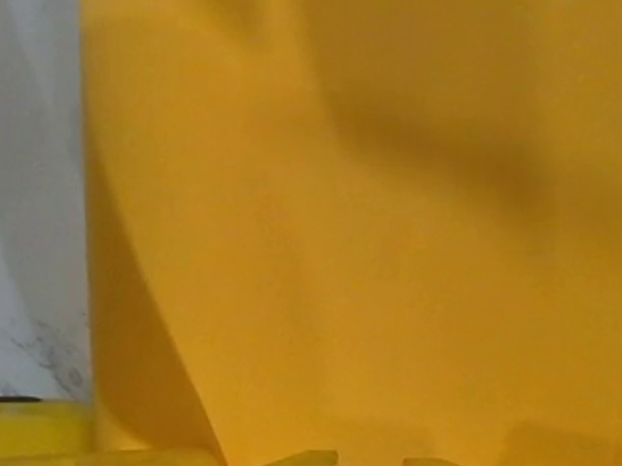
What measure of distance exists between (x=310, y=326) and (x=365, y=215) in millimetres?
22

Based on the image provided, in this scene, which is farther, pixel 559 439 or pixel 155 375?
pixel 155 375

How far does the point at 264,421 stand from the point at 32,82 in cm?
9.5

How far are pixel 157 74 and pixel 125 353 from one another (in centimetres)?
5.6

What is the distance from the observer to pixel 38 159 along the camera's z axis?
7.08 inches

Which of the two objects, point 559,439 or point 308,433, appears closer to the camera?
point 559,439

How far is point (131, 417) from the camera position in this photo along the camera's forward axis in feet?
0.522

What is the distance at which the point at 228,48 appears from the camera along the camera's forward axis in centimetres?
12.4

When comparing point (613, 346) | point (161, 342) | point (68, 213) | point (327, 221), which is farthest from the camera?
point (68, 213)

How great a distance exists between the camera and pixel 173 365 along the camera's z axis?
147 mm

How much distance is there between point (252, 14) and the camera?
4.67 inches

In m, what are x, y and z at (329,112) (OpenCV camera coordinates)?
(0.003, -0.017, 0.111)

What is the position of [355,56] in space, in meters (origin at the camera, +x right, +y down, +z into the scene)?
(0.006, -0.024, 0.106)

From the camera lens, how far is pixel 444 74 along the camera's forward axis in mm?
97

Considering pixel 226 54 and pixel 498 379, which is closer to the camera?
pixel 498 379

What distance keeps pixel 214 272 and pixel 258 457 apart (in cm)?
3.2

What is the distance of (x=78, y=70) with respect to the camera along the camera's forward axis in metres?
0.162

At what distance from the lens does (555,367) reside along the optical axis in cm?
9.2

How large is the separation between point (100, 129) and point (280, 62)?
0.055 meters

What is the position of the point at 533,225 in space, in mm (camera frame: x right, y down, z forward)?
(27, -1, 91)

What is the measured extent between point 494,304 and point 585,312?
0.041 ft

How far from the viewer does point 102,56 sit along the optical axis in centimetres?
15.2

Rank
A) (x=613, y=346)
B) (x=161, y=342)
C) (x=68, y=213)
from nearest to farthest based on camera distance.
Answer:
(x=613, y=346)
(x=161, y=342)
(x=68, y=213)
